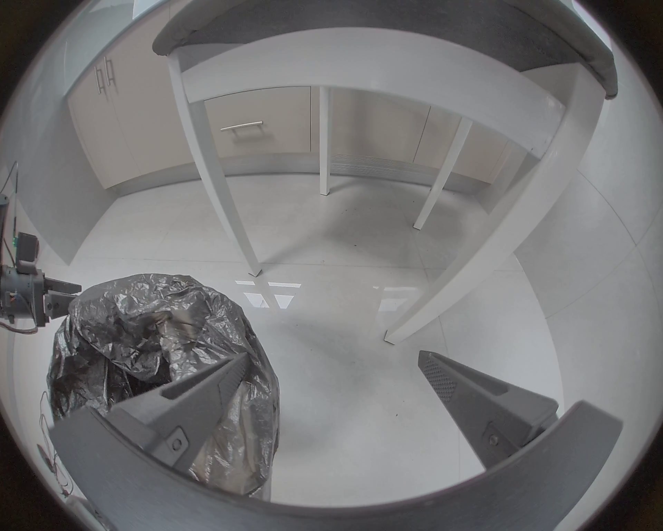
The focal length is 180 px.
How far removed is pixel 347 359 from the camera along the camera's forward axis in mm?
305

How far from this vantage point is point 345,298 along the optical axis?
0.378 m

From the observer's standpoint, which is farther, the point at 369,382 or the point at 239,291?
the point at 239,291

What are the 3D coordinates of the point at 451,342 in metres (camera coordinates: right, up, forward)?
(0.262, -0.167, 0.325)

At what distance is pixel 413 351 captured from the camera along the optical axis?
1.040 feet

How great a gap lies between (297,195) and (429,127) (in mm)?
515

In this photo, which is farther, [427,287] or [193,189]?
[193,189]

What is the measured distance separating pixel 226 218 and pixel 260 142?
45.4 centimetres

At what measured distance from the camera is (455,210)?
61.6 cm

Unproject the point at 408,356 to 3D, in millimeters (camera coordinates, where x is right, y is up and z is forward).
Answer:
(151, -176, 311)

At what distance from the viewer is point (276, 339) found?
0.318m

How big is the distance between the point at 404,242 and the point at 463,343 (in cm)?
30.4

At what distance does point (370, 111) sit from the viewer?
1.447 ft

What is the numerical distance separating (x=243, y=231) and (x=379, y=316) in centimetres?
31.6

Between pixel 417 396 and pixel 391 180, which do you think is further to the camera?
pixel 391 180

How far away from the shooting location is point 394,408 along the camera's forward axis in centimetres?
25.5

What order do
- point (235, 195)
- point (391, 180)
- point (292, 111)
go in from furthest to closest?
point (391, 180)
point (235, 195)
point (292, 111)

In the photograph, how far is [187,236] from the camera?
1.512 feet

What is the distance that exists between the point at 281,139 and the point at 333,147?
0.588ft

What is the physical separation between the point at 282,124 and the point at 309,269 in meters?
0.487

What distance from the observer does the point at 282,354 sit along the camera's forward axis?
0.304 meters

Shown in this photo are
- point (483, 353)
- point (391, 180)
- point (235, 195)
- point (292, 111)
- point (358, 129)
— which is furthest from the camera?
point (391, 180)

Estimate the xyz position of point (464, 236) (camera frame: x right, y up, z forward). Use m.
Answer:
(0.464, 0.104, 0.529)
